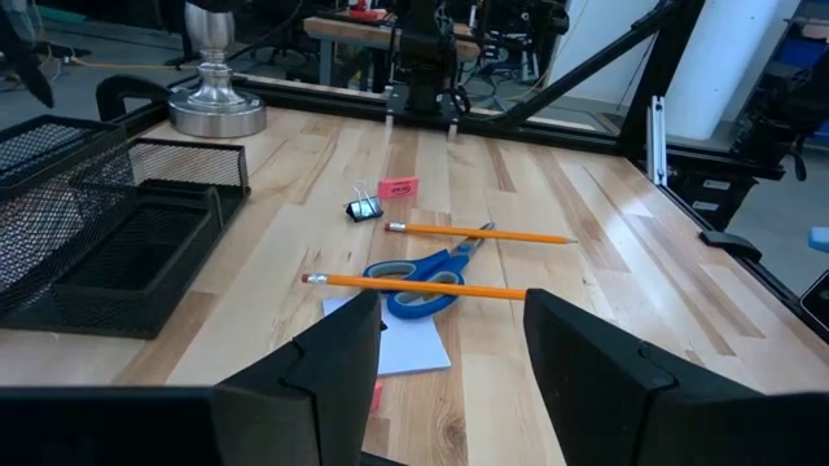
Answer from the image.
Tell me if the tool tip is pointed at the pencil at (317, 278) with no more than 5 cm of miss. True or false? false
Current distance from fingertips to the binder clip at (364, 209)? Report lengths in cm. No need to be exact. 33 cm
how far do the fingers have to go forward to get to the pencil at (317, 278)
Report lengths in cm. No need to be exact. 19 cm
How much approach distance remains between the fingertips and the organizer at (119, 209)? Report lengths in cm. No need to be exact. 20 cm
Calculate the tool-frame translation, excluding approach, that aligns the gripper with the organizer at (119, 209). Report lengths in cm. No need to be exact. left 23 cm, down 3 cm
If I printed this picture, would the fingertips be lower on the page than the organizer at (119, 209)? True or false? true
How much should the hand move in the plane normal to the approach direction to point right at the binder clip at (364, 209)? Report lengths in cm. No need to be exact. left 6 cm, down 6 cm
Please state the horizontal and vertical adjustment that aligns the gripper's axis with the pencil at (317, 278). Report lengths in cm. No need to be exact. left 9 cm, down 8 cm
